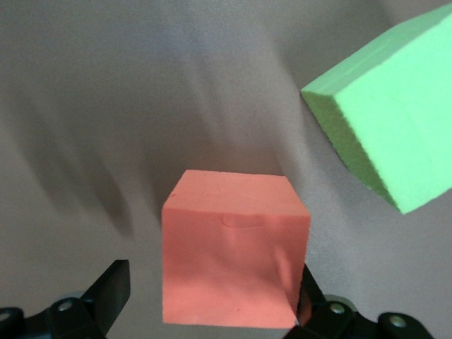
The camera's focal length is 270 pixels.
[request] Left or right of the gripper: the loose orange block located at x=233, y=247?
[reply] Looks like right.
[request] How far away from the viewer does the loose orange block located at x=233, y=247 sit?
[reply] Around 0.115 meters.
